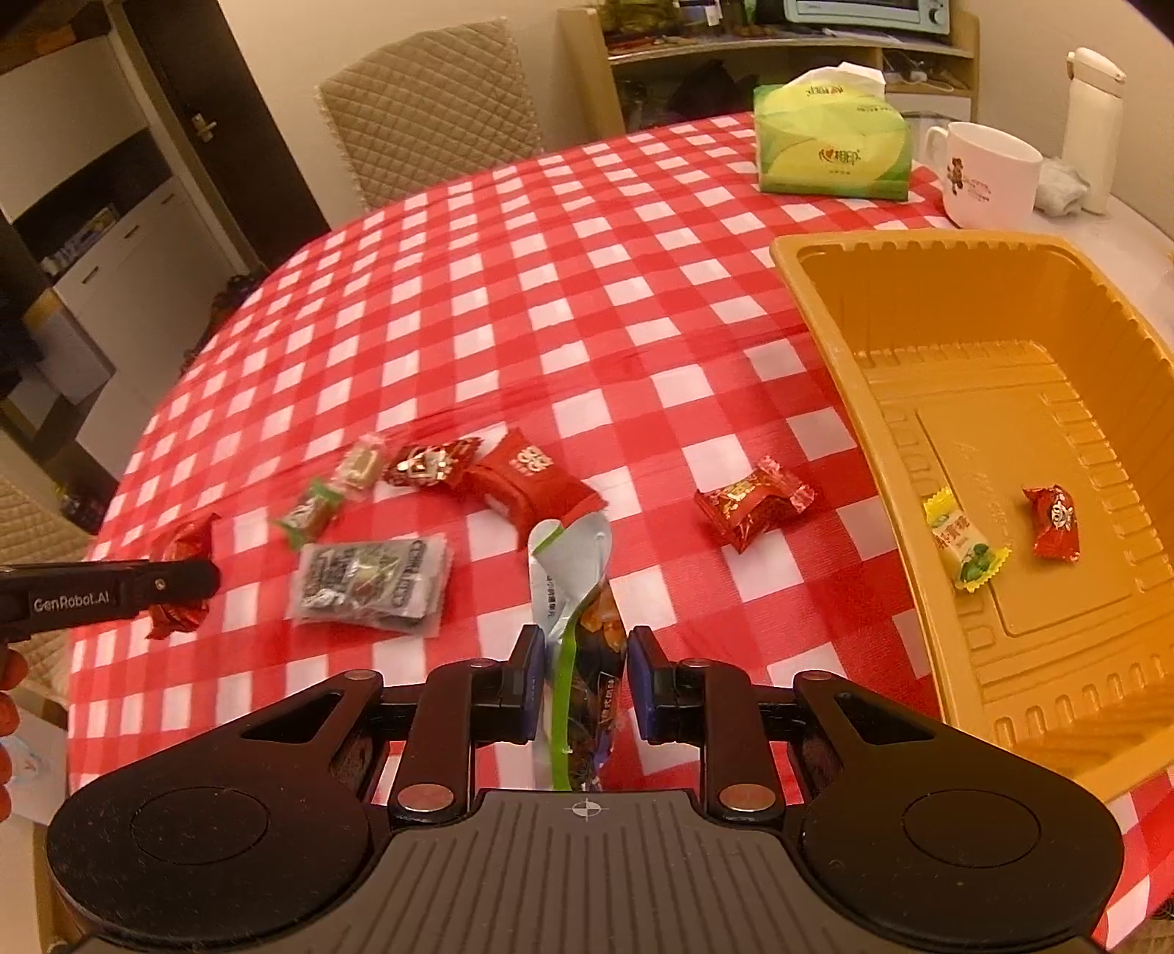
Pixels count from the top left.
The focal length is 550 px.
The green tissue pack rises 0.10 meters from the tabletop.
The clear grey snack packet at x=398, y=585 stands 0.02 meters high.
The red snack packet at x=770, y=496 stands 0.02 meters high.
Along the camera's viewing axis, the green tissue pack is 0.33 meters out.
